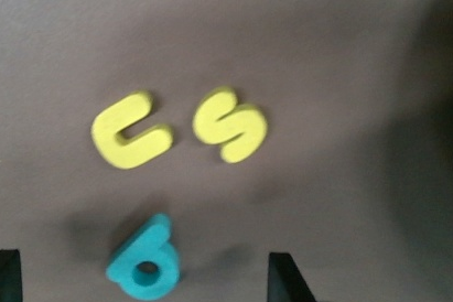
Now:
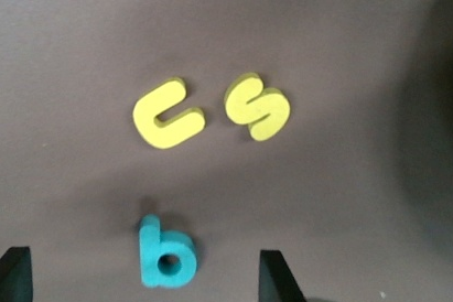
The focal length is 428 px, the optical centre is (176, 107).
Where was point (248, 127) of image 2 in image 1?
[220, 147]
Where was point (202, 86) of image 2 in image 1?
[171, 101]
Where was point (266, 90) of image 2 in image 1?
[240, 107]
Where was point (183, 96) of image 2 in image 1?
[148, 111]
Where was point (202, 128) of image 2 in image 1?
[168, 147]
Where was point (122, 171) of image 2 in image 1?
[83, 192]
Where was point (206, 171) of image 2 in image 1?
[175, 195]
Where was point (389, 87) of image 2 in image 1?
[378, 107]
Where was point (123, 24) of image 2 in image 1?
[84, 31]
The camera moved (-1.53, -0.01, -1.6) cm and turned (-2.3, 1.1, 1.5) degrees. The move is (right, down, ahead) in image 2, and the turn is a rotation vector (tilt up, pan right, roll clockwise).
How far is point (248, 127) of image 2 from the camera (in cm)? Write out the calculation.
In image 1: (220, 147)
Lens distortion: small
Corrected for the turn = (220, 147) rotated by (2.3, -1.1, -1.5) degrees = (212, 129)
Shift in x = 212 - 248 = -36 px
Pixels from centre = 212 - 176 = 36 px
Depth = (focal length * move right - pixels from centre * move ahead) / shift = (428 * (-1.53) - 36 * (-1.6)) / (-36) = (-654.84 - (-57.6)) / (-36) = -597.24 / (-36) = 16.6 cm
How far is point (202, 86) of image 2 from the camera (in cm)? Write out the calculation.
In image 1: (171, 101)
Lens distortion: small
Corrected for the turn = (171, 101) rotated by (2.3, -1.1, -1.5) degrees = (162, 84)
Shift in x = 162 - 202 = -40 px
Pixels from centre = 162 - 176 = -14 px
Depth = (focal length * move right - pixels from centre * move ahead) / shift = (428 * (-1.53) - (-14) * (-1.6)) / (-40) = (-654.84 - 22.4) / (-40) = -677.24 / (-40) = 16.9 cm
